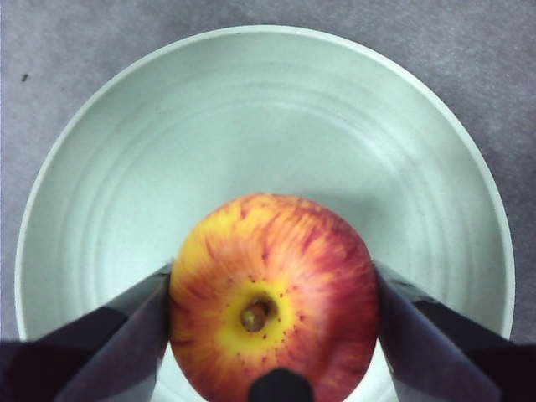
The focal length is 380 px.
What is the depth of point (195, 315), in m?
0.107
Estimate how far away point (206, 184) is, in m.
0.184
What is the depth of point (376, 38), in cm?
18.2
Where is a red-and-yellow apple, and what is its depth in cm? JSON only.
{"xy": [272, 286], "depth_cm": 10.5}
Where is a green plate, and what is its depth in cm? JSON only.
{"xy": [252, 110], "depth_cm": 18.3}
